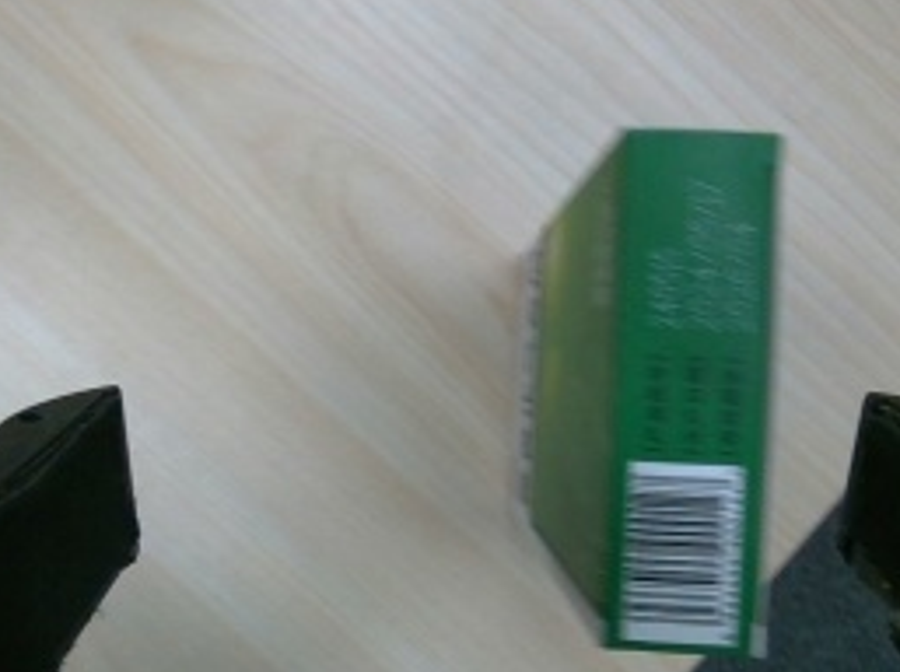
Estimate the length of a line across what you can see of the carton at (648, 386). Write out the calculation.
Physical size ≈ 9.0 cm
Opposite edges: (642, 650), (655, 132)
Size in pixels = sqrt((655 - 642)^2 + (650 - 132)^2) = 518 px
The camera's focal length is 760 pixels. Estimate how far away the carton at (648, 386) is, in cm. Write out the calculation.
Depth = focal length * physical size / size in pixels = 760 * 9.0 / 518 = 13.2 cm
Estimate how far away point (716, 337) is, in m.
0.13
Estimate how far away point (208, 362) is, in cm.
27.0
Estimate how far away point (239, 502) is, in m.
0.27
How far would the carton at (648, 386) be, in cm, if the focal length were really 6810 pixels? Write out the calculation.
Depth = focal length * physical size / size in pixels = 6810 * 9.0 / 518 = 118.3 cm
